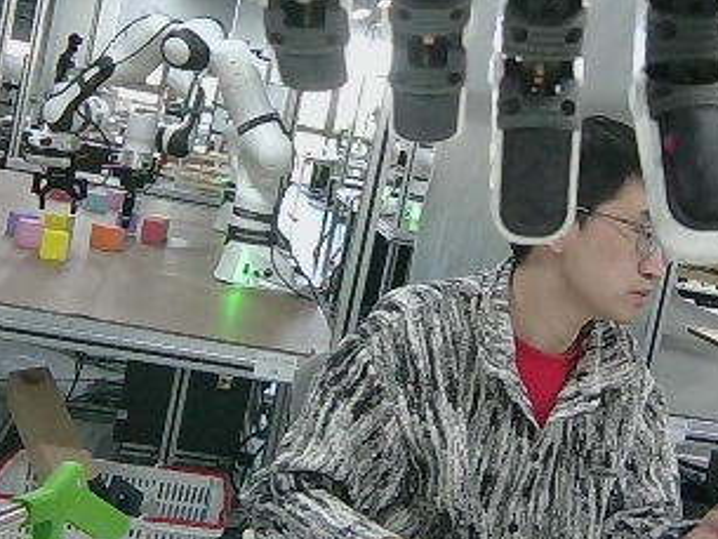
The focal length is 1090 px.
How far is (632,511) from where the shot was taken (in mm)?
1374

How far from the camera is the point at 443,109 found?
240 mm

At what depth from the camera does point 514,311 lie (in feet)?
4.758

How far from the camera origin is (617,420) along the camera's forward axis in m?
1.396

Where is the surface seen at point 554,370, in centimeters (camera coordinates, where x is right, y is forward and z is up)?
(25.8, 143.2, -13.4)

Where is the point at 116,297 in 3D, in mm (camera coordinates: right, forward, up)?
(-540, 2487, -61)

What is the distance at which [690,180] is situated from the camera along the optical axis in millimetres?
212

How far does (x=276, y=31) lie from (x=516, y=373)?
119.3 centimetres

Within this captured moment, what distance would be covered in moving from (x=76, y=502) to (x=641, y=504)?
725 mm

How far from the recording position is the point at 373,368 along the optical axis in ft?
4.624

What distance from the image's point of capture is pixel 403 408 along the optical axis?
137.7 cm

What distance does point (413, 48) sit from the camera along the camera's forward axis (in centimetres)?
22.8

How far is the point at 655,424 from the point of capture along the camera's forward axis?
143.8cm

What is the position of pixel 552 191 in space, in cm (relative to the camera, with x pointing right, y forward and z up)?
(4.4, 24.7, 1.8)
